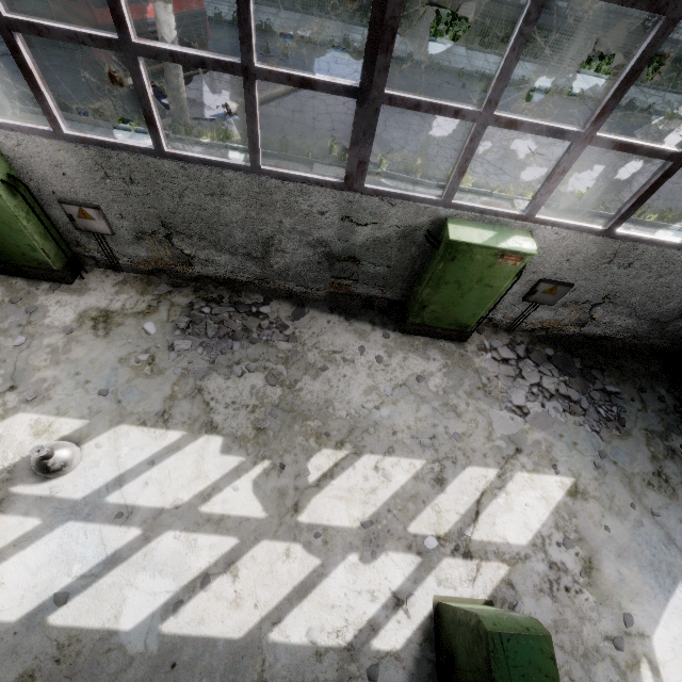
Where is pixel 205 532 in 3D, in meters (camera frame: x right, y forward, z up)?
(-1.88, 4.72, -2.65)

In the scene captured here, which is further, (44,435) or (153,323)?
(153,323)

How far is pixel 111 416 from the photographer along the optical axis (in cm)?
536

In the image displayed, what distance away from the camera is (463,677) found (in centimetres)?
379

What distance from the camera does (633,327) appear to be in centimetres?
703

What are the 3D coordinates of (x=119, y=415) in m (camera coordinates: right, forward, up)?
(-3.49, 5.38, -1.17)

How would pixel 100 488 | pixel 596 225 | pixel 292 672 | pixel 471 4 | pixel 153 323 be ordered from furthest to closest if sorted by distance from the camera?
1. pixel 471 4
2. pixel 153 323
3. pixel 596 225
4. pixel 100 488
5. pixel 292 672

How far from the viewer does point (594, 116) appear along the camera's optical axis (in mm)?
3965

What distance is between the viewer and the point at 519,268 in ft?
17.4

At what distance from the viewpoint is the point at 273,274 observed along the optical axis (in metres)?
6.54

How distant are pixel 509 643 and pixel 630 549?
3433mm

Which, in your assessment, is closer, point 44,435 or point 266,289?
point 44,435

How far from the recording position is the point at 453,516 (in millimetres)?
5285

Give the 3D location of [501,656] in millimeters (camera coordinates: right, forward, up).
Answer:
(1607, 3416, -3165)

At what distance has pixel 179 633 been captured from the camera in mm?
4145

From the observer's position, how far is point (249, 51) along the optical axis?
3684 millimetres

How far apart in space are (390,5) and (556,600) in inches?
299

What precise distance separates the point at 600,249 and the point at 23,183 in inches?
351

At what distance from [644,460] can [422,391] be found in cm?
422

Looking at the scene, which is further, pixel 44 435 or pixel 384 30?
pixel 44 435

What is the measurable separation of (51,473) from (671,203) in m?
17.9

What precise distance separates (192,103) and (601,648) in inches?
606

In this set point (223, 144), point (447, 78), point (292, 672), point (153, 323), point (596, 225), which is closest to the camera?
point (292, 672)
